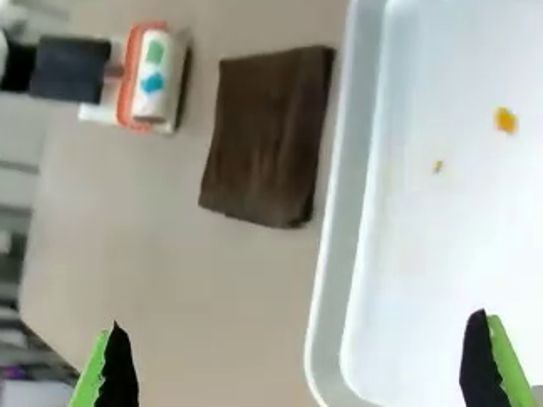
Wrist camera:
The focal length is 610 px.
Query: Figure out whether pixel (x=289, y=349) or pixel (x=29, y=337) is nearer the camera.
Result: pixel (x=289, y=349)
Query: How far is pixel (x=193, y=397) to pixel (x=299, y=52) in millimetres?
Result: approx. 353 mm
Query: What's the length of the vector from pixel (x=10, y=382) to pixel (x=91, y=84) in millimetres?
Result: approx. 2053 mm
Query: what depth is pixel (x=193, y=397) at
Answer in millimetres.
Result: approx. 600 mm
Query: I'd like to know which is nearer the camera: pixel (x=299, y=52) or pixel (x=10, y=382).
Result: pixel (x=299, y=52)
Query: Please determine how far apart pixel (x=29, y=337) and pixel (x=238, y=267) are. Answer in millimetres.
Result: approx. 2075 mm
